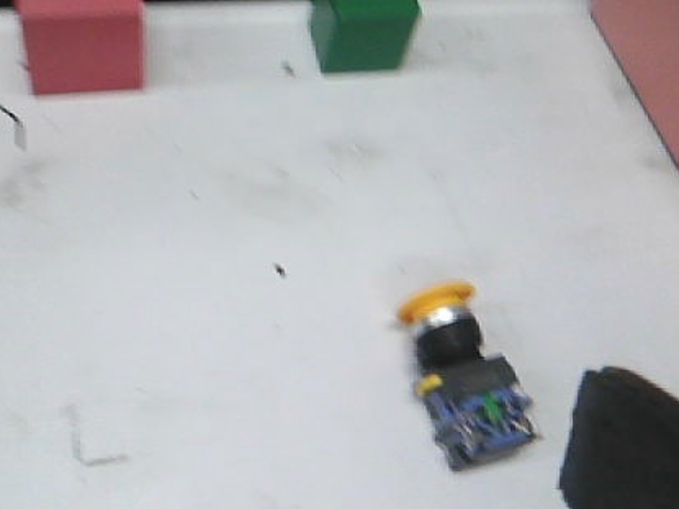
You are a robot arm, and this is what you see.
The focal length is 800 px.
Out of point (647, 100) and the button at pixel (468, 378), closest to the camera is the button at pixel (468, 378).
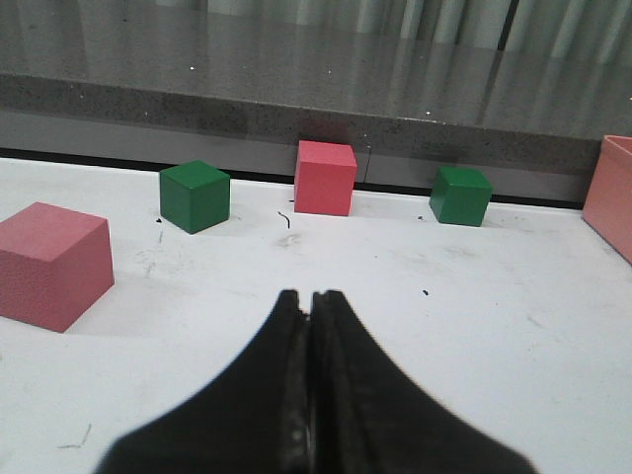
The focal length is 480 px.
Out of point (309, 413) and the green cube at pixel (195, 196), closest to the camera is point (309, 413).
